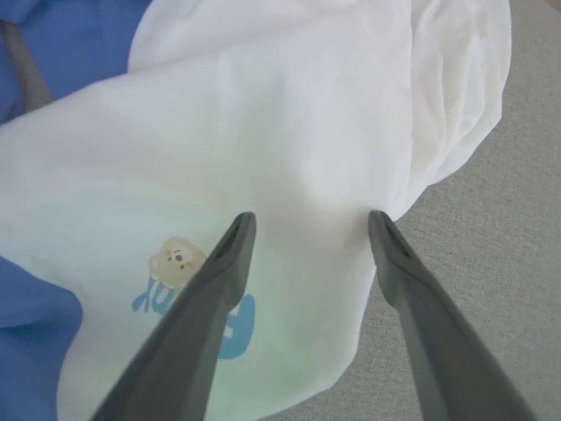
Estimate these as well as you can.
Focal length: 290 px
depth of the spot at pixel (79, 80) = 12.8 cm
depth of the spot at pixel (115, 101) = 11.7 cm
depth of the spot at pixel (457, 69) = 14.6 cm
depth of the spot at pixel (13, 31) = 12.8 cm
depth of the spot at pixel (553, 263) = 17.0 cm
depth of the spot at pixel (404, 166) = 13.7 cm
